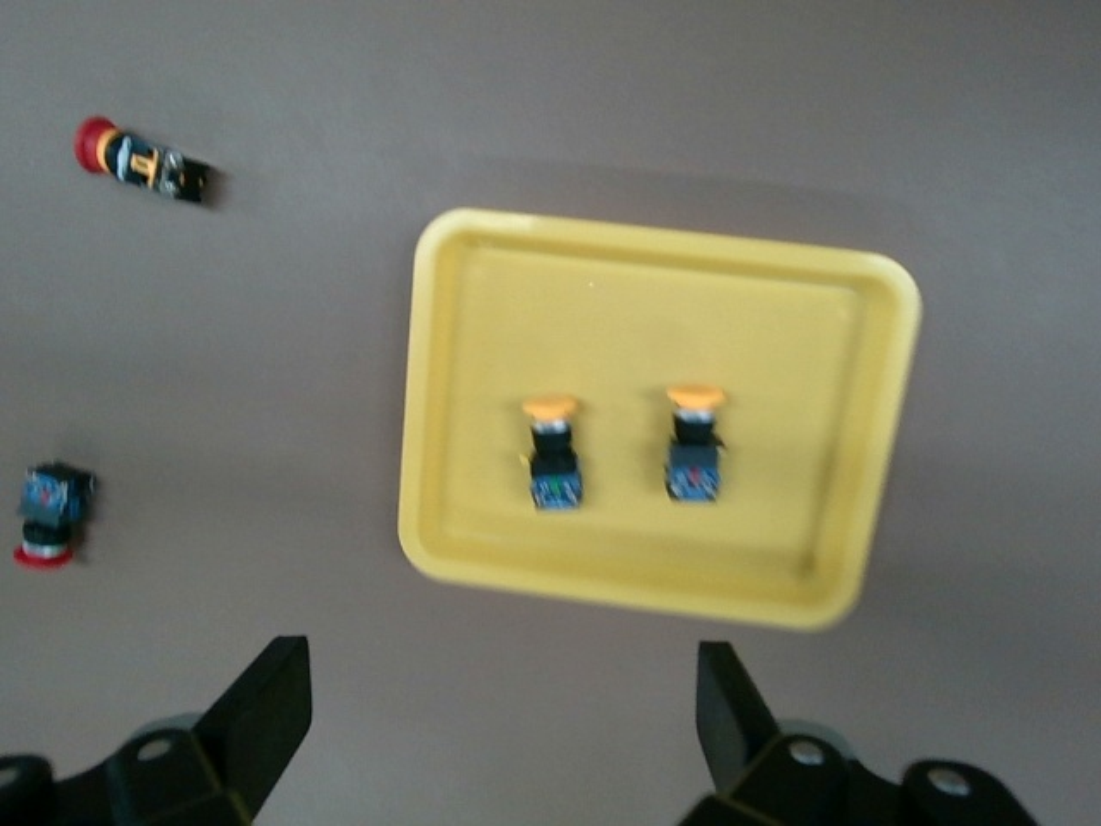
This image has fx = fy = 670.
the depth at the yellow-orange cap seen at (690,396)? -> Around 462 mm
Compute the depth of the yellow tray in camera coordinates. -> Around 472 mm
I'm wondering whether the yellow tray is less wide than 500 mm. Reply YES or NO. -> YES
